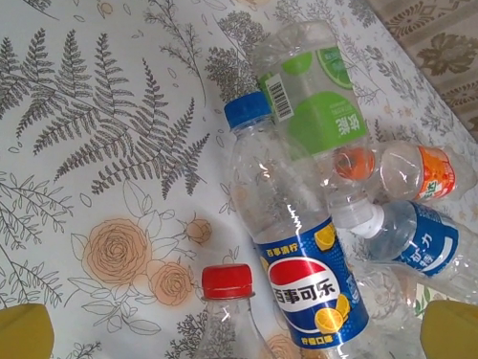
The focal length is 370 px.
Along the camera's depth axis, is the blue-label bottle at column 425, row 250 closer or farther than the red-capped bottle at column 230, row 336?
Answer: farther
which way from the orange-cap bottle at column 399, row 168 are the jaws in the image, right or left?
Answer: left
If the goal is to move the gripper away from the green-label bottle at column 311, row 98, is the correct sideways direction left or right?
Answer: left
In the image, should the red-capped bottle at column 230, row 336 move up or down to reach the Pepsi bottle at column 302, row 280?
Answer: up
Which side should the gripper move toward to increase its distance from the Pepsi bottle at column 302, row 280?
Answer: left
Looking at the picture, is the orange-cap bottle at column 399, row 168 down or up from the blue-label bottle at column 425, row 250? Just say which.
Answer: up
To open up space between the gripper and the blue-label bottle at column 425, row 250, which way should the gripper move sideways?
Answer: left
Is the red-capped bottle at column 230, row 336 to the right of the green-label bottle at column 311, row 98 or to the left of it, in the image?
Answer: left
